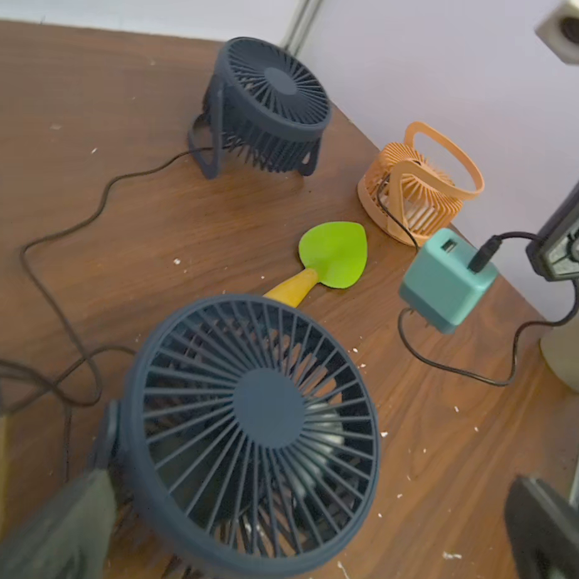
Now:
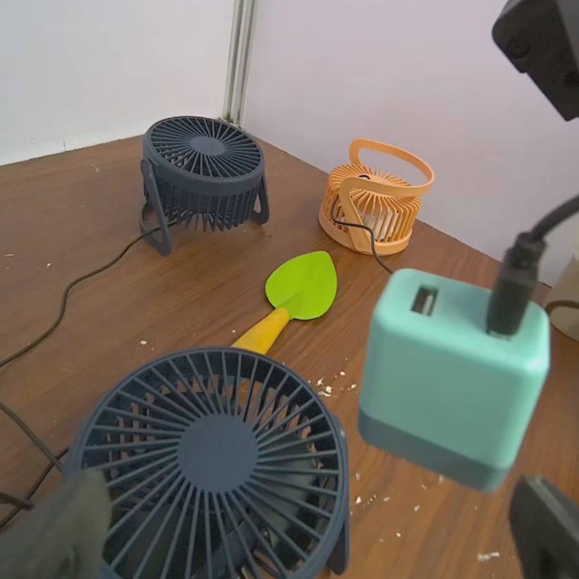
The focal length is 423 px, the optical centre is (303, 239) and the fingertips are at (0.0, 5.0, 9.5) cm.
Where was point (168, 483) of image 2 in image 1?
[223, 425]
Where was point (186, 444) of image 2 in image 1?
[242, 392]
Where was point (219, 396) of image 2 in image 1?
[273, 351]
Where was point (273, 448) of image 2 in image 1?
[319, 419]
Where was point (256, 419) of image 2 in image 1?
[302, 384]
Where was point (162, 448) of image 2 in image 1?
[218, 388]
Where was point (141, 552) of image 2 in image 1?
[196, 485]
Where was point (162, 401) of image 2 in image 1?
[221, 341]
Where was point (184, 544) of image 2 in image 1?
[234, 486]
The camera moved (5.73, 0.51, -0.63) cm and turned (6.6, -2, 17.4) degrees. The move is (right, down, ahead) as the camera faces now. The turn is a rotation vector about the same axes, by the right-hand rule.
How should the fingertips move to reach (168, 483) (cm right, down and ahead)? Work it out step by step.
Match in image 1: (223, 425)
Lens distortion: small
Corrected for the turn = (223, 425) rotated by (-6.6, 2, -17.4) degrees = (304, 500)
Parallax in x = 304 - 168 = 136 px
Pixels from centre = 304 - 303 = 1 px
Depth = (focal length * move right - pixels from centre * move ahead) / parallax = (423 * 5.73 - 1 * (-0.63)) / 136 = (2423.79 - (-0.63)) / 136 = 2424.42 / 136 = 17.8 cm
Right of the camera ≈ -5.7 cm
Down from the camera ≈ 9.6 cm
Offset = (right, down, depth) - fingertips = (-5.7, 9.6, 17.8) - (0.0, 5.0, 9.5) = (-5.7, 4.6, 8.3) cm
Between the fingers? no
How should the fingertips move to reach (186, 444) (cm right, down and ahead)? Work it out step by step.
Match in image 1: (242, 392)
Lens distortion: small
Corrected for the turn = (242, 392) rotated by (-6.6, 2, -17.4) degrees = (312, 458)
Parallax in x = 312 - 186 = 126 px
Pixels from centre = 312 - 303 = 9 px
Depth = (focal length * move right - pixels from centre * move ahead) / parallax = (423 * 5.73 - 9 * (-0.63)) / 126 = (2423.79 - (-5.67)) / 126 = 2429.46 / 126 = 19.3 cm
Right of the camera ≈ -5.4 cm
Down from the camera ≈ 8.7 cm
Offset = (right, down, depth) - fingertips = (-5.4, 8.7, 19.3) - (0.0, 5.0, 9.5) = (-5.4, 3.7, 9.8) cm
Between the fingers? no
